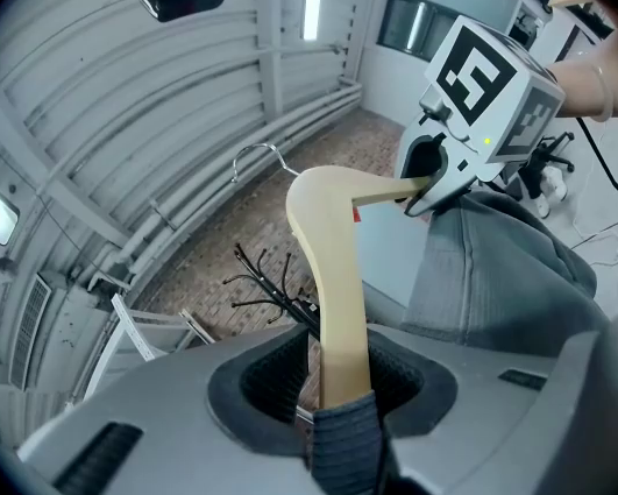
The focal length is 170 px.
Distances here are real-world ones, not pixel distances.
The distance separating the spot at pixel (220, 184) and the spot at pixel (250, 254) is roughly 2 feet.
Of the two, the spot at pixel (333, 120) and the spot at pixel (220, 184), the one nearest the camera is the spot at pixel (220, 184).
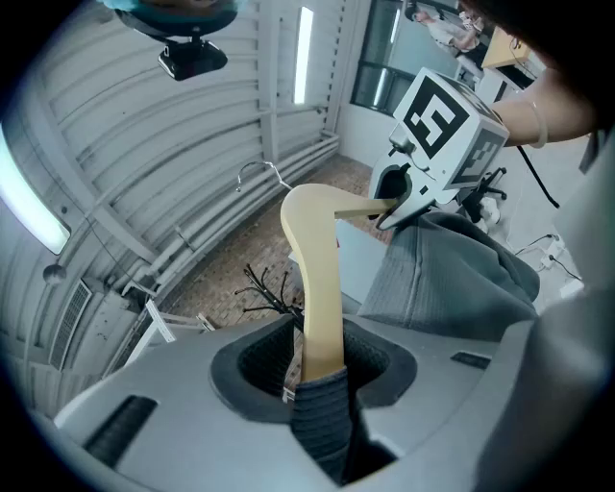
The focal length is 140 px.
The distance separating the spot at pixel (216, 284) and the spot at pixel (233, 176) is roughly 4 feet.
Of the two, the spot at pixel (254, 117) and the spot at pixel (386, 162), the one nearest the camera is the spot at pixel (386, 162).
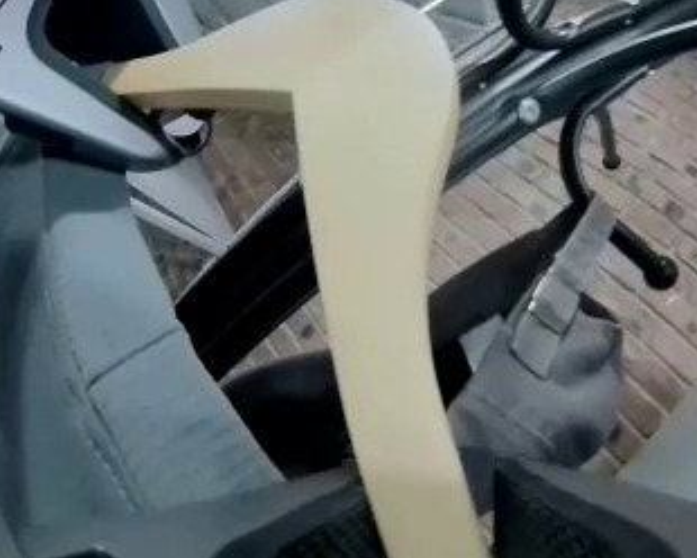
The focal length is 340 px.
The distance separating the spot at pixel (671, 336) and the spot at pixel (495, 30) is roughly 3 feet.
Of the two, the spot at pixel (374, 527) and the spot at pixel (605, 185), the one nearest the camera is the spot at pixel (374, 527).
